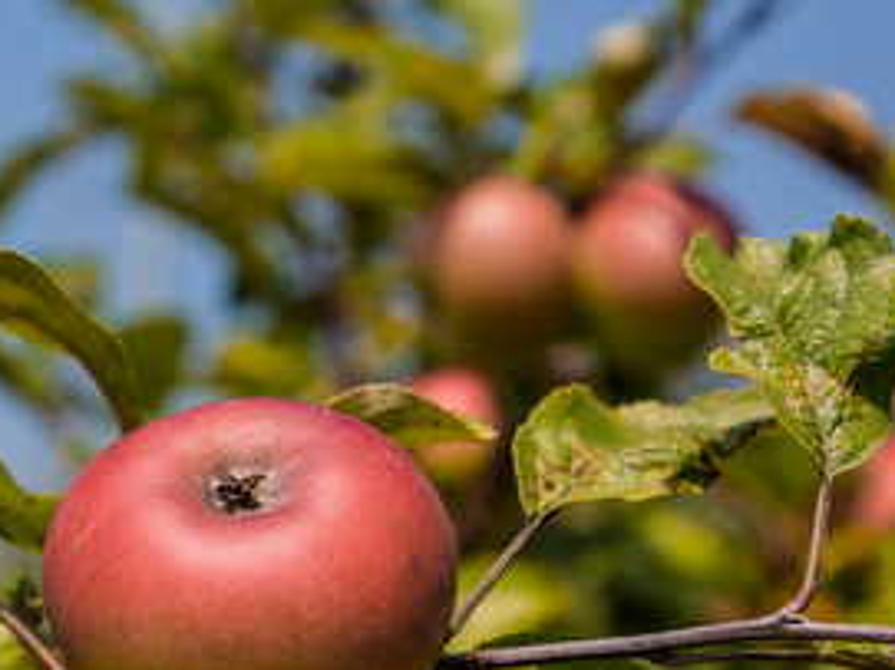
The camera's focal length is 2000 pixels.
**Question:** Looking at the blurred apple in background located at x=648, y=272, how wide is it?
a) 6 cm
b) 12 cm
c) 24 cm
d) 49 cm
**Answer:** a) 6 cm

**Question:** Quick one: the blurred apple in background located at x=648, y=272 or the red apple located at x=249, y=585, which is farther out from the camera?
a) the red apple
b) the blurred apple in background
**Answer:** b) the blurred apple in background

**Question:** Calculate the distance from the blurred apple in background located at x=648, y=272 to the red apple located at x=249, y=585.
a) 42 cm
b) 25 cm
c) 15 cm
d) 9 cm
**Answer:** a) 42 cm

